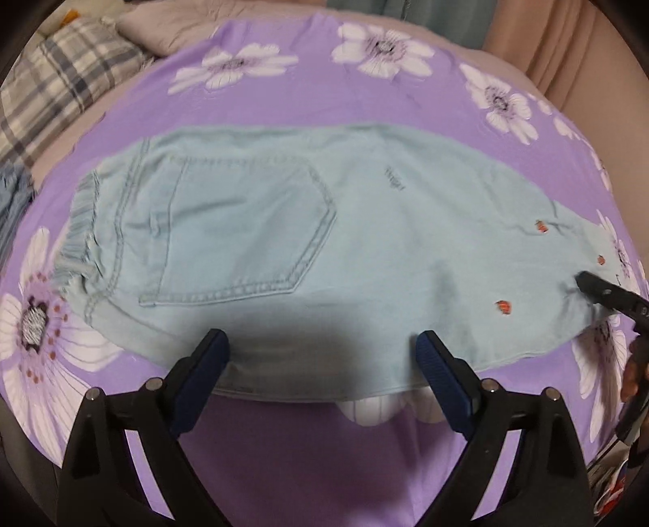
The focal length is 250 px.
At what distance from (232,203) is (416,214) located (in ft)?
0.40

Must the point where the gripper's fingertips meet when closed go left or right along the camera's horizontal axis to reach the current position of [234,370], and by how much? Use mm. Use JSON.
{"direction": "left", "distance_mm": 42}

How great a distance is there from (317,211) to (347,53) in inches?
18.94

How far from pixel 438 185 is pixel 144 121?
351 millimetres

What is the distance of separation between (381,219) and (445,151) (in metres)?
0.11

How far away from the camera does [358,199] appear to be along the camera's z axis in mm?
160

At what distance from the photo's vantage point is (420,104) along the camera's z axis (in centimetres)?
29.8

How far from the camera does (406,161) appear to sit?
0.629 ft

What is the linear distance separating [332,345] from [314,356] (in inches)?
0.39

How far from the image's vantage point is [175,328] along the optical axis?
10.6 cm

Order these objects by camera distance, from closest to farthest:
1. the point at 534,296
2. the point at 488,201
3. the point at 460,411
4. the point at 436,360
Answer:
1. the point at 460,411
2. the point at 436,360
3. the point at 534,296
4. the point at 488,201

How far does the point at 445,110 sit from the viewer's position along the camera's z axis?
308 mm

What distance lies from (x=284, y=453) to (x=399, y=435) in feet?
0.19

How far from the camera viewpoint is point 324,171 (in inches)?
6.38

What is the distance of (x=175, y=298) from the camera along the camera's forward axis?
112 millimetres

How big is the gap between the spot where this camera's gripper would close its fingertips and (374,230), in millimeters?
67

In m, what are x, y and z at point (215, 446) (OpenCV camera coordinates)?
(-0.052, 0.086, 0.086)

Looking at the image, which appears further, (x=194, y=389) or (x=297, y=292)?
(x=297, y=292)

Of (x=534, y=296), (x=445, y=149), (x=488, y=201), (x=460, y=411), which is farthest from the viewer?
(x=445, y=149)

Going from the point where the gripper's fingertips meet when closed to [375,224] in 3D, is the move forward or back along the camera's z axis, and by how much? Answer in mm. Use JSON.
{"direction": "forward", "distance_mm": 23}

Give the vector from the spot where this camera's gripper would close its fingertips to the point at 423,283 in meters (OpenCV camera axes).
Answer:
(0.057, -0.024, 0.005)

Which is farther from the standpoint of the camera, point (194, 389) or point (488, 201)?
point (488, 201)

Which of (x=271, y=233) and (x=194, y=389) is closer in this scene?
(x=194, y=389)

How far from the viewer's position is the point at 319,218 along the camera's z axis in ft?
0.45

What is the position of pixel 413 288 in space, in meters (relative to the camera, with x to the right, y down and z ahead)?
(0.049, 0.013, 0.133)

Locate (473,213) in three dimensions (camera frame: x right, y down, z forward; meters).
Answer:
(0.117, -0.041, 0.169)

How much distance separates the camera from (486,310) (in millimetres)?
132
